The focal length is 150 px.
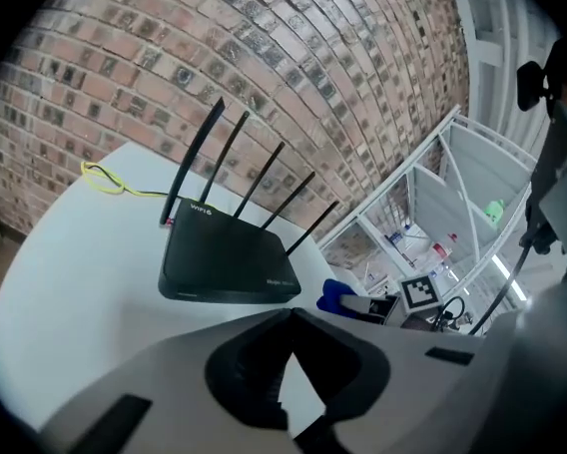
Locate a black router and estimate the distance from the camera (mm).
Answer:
(227, 267), 216 mm

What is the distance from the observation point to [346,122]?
1.519 ft

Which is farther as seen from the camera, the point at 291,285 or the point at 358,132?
the point at 358,132

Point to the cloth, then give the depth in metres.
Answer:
[333, 299], 0.285 metres

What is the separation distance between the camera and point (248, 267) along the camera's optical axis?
0.25 m

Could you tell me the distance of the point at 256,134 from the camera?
413 millimetres

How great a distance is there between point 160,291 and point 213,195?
0.32 meters

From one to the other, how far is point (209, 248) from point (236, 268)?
0.05 m

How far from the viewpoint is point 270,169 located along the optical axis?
0.51 metres

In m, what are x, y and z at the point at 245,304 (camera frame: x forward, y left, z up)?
(0.238, 0.067, -0.133)

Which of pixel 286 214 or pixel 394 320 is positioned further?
pixel 286 214

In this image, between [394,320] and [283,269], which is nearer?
[394,320]

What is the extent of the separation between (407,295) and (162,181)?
1.790ft

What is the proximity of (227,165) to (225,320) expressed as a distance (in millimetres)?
431

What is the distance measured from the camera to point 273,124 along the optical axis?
408 millimetres

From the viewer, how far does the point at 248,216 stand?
0.48 m

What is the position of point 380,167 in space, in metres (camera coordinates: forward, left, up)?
(0.667, -0.502, 0.317)

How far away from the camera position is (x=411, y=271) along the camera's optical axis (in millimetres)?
506

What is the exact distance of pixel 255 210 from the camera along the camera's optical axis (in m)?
0.55
